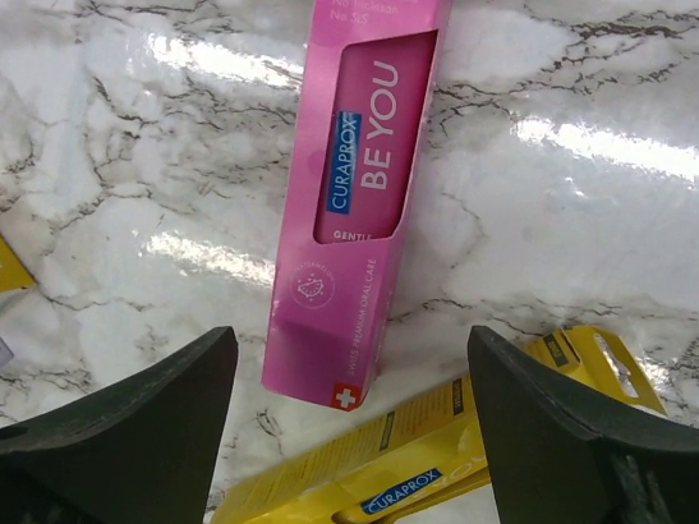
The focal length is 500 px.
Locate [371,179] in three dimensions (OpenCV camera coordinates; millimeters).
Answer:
(7, -26, 163)

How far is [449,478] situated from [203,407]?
0.100 metres

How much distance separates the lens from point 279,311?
17.0cm

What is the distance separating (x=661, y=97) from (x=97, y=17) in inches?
8.26

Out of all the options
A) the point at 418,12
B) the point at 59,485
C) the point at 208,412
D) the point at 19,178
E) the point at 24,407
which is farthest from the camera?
the point at 24,407

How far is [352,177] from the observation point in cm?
16.2

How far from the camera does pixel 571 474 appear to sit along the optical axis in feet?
0.232

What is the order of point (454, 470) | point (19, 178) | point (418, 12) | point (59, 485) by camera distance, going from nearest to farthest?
point (59, 485), point (418, 12), point (454, 470), point (19, 178)

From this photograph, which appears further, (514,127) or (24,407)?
(24,407)

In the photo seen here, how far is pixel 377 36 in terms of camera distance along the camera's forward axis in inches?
5.86

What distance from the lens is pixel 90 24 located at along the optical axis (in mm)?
201

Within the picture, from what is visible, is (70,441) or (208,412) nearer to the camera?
(70,441)

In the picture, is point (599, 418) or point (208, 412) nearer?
point (599, 418)

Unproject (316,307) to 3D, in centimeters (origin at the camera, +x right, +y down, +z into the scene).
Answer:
(-1.1, 1.5, 16.8)

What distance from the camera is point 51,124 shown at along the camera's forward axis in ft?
0.697

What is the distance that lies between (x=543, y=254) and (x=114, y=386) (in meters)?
0.145

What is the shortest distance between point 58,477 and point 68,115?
186 millimetres

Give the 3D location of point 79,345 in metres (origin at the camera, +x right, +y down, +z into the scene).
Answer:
(-0.122, 0.038, 0.230)

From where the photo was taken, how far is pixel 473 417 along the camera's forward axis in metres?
0.162

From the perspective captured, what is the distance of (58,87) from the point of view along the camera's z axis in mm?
209

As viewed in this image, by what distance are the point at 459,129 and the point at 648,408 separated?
0.386ft

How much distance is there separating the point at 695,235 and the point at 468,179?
0.081 metres

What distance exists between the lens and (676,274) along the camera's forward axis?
0.173 m
